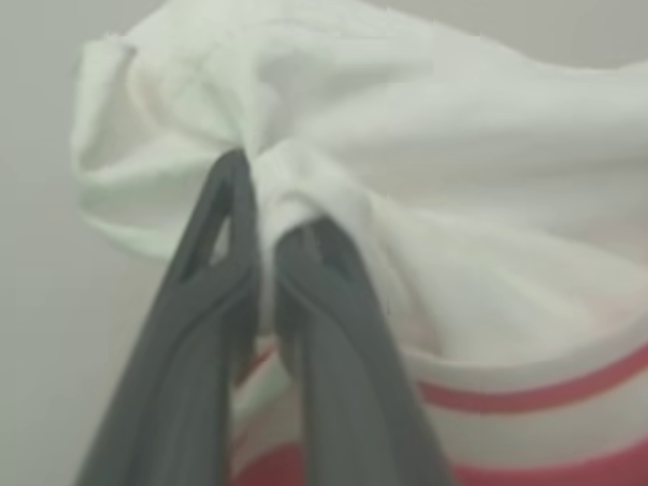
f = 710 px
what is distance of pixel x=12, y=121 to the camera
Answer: about 39.6 centimeters
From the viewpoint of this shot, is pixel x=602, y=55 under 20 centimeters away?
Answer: no
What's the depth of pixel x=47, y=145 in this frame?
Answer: about 40.1 centimeters
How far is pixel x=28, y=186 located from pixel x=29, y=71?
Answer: about 6.6 centimeters
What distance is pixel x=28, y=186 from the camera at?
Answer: about 40.2 centimeters
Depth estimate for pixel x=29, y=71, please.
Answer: about 39.1 centimeters
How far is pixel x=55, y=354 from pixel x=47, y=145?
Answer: about 12.1 centimeters
